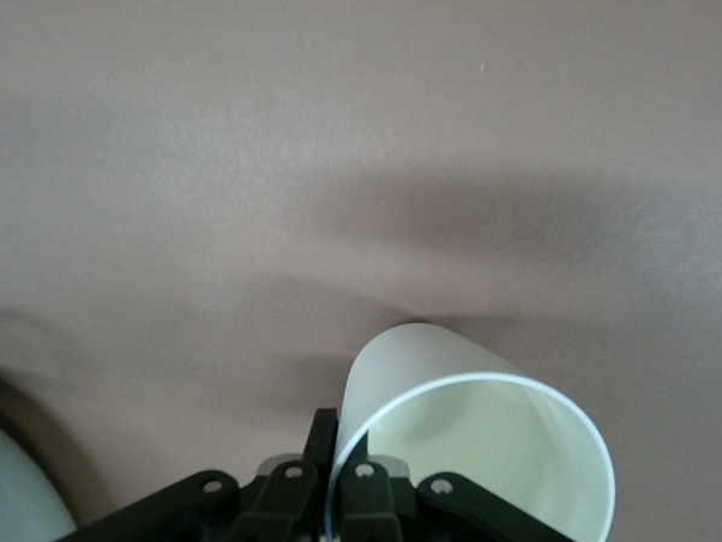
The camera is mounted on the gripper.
viewer distance to pixel (566, 510)	13.7 cm
depth at pixel (421, 192)	19.8 cm
depth of pixel (552, 293)	20.0 cm
3D dist pixel (552, 293) to pixel (608, 446)	7.7 cm
sensor-to-pixel (597, 245) distance	19.5 cm
